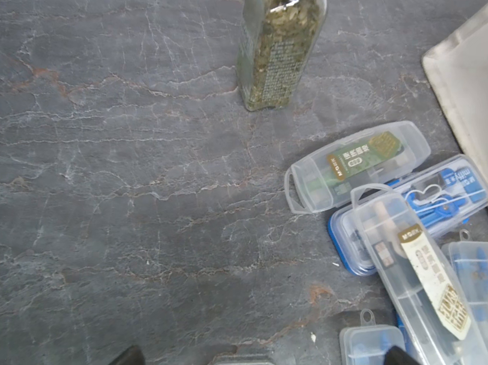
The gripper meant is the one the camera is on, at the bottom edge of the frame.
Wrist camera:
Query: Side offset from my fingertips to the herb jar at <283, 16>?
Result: right 1.0 cm
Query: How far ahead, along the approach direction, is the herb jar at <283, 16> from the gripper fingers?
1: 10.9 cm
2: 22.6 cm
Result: 1: 10.9 cm
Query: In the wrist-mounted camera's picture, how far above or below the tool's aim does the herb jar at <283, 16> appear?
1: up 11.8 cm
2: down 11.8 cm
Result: 1: up 11.8 cm
